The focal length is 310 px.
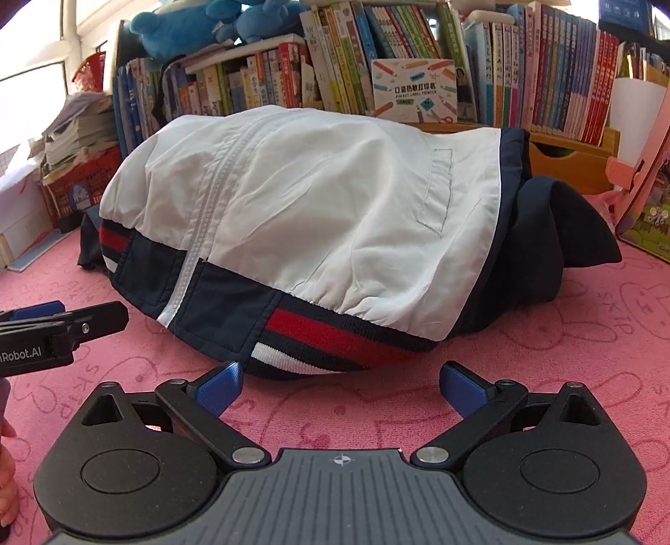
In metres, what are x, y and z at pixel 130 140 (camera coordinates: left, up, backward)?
(0.388, 0.271, -0.433)

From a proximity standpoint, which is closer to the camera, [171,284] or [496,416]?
[496,416]

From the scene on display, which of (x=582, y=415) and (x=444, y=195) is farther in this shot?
(x=444, y=195)

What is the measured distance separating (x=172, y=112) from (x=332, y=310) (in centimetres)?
51.0

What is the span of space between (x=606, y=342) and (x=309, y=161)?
24.0 centimetres

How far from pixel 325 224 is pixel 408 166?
6.5cm

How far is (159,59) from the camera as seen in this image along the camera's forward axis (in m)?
0.376

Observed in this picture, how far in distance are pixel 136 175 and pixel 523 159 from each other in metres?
0.301

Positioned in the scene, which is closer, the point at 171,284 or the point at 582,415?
the point at 582,415

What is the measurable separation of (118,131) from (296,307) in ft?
1.802

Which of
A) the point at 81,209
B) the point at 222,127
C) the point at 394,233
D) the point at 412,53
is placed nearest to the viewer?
the point at 394,233

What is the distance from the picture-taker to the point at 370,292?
14.9 cm

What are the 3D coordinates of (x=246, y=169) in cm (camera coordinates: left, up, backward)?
(6.3, 7.7, -18.9)

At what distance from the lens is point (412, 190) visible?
0.175 m

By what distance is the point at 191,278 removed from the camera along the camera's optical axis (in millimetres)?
188

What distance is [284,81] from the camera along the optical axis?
0.383m

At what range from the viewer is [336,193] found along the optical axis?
0.594 feet

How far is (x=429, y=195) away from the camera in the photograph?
0.181m

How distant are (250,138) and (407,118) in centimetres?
26.9

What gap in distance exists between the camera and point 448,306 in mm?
142

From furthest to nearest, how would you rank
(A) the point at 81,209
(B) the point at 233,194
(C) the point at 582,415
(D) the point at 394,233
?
1. (A) the point at 81,209
2. (B) the point at 233,194
3. (D) the point at 394,233
4. (C) the point at 582,415

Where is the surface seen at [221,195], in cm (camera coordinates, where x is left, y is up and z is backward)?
(7.9, 6.1, -18.8)

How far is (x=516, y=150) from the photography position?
0.605ft
